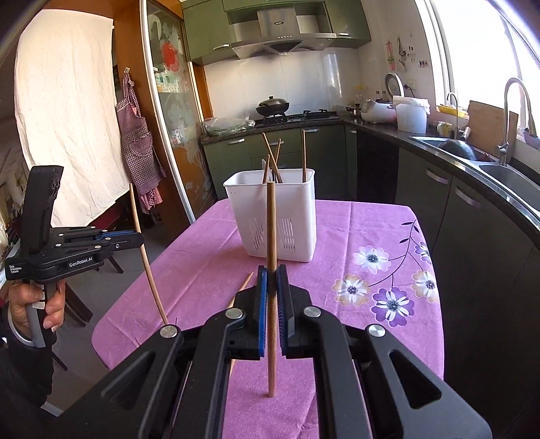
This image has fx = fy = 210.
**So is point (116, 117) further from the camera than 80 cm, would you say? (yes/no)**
yes

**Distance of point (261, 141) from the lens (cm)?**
169.1 cm

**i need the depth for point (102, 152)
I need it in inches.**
35.3 in

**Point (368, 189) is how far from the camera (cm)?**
136.9 cm

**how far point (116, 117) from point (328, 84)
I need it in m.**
2.037 m

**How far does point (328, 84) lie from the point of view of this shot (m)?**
1.827 m

